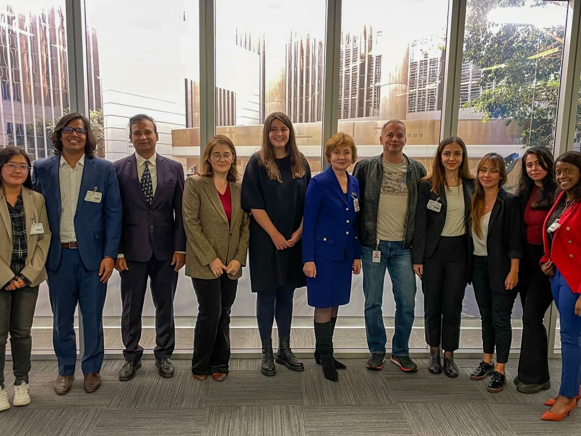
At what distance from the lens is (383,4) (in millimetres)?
3106

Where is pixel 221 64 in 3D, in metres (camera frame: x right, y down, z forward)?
(-0.51, -1.13, 3.12)

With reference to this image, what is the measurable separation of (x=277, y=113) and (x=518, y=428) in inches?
92.1

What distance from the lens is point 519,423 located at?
245 centimetres

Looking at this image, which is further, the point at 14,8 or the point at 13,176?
the point at 14,8

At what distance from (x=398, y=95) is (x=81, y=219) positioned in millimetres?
2368

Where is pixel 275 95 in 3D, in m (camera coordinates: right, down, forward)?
(-0.11, -0.92, 3.18)

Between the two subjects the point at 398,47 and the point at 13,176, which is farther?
the point at 398,47

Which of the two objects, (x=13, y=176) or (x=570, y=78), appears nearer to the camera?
(x=13, y=176)

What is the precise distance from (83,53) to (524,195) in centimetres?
318

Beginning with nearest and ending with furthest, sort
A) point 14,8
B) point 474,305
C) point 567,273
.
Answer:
point 567,273 < point 14,8 < point 474,305

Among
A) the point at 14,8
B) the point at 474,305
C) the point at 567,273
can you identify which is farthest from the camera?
the point at 474,305

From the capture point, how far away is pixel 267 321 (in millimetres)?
2961

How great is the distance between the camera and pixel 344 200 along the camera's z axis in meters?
2.74

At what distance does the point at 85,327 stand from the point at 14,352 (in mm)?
402

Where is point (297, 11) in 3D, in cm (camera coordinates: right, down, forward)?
(5, -151, 310)

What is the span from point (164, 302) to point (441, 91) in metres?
2.54

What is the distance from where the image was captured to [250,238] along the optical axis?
2.86 meters

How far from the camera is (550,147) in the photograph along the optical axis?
3.31m

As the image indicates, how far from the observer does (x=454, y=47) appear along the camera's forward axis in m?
3.13

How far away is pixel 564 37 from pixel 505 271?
189 cm

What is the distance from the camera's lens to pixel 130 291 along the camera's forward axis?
284cm

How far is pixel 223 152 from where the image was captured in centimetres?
267
